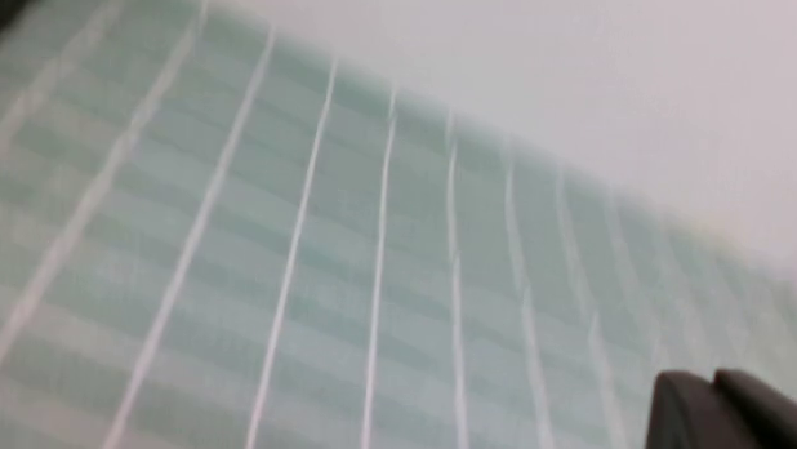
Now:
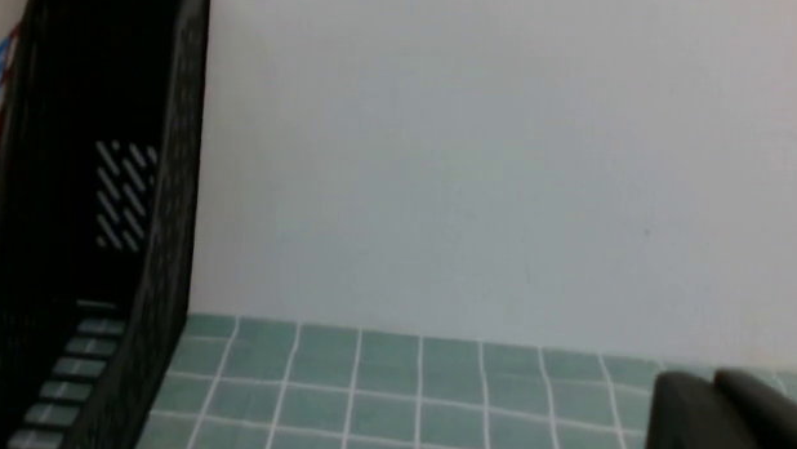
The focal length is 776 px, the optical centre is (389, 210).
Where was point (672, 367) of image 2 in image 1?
[559, 187]
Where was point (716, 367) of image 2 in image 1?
[597, 198]
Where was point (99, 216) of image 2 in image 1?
out of view
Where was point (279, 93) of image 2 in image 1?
out of view
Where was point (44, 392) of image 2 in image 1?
out of view
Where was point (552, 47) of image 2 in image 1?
out of view
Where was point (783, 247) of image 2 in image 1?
[701, 90]
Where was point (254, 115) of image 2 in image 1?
out of view
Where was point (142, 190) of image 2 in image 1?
out of view
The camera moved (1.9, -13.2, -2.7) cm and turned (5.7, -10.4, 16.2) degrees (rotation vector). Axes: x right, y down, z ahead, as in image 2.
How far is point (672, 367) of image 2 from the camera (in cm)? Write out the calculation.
Match in image 1: (559, 187)
Lens distortion: small
Without the rotation = (559, 187) rotated by (-5.7, 10.4, -16.2) degrees = (709, 195)
Disparity in y = 195 - 367 = -172 px
Pixels from centre = 195 - 210 = -15 px
Depth = (focal length * move down - pixels from centre * move ahead) / disparity = (776 * (-13.2) - (-15) * (-2.7)) / (-172) = (-10243.2 - 40.5) / (-172) = -10283.7 / (-172) = 59.8 cm
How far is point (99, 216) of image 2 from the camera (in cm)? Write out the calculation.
Match in image 1: out of view, so can't triangulate
Depth by eye ≈ 54.0 cm
